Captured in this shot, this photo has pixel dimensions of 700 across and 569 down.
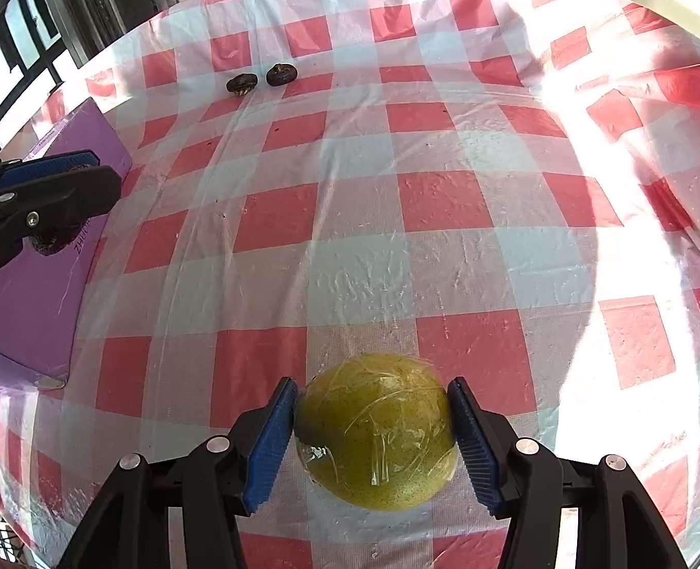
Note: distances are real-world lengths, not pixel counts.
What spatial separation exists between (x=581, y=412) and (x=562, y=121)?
0.28 meters

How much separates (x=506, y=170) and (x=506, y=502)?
218mm

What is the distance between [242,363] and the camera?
0.527ft

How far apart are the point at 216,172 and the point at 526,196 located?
25.3cm

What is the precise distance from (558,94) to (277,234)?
1.099 ft

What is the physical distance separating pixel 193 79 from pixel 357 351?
1.438 feet

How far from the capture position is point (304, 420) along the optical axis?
0.10 m

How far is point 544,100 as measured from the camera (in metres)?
0.26

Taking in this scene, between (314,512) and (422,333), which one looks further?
(422,333)

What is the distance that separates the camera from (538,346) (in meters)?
0.14

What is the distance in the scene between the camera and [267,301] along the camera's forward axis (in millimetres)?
177

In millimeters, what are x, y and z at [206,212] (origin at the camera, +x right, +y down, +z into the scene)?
(-114, -58, 229)

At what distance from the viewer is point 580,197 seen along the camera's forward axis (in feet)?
0.60

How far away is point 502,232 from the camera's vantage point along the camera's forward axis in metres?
0.18

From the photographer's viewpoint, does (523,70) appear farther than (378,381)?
Yes

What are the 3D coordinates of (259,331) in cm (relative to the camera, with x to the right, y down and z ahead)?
(-5.0, 2.5, 16.8)

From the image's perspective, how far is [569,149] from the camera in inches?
8.34

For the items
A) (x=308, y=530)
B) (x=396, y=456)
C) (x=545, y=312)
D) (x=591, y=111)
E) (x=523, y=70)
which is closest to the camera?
(x=396, y=456)

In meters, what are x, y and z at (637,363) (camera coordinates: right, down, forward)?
(0.165, 0.042, 0.121)

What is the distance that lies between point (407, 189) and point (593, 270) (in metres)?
0.13

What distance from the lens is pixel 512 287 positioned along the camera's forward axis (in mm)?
158

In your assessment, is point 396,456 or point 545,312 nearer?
point 396,456

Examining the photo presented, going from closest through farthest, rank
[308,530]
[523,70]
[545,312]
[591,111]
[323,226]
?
[308,530] < [545,312] < [323,226] < [591,111] < [523,70]
